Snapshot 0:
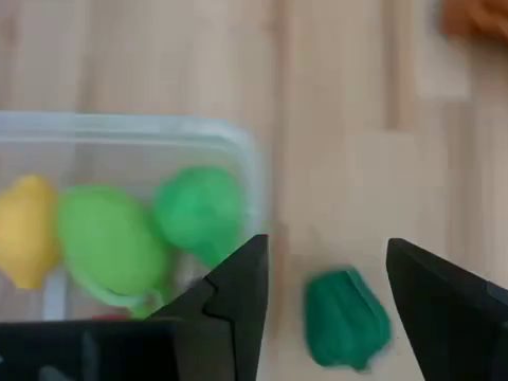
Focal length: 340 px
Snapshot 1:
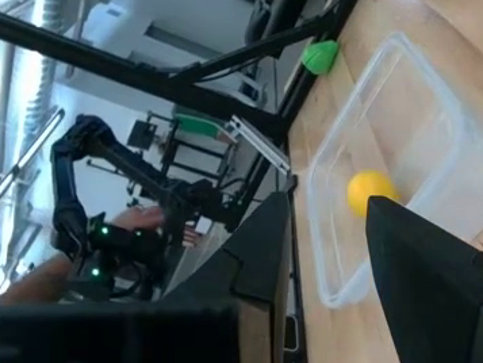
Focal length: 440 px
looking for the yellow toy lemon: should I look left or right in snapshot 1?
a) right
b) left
a)
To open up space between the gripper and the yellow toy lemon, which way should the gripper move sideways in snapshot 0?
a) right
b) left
a)
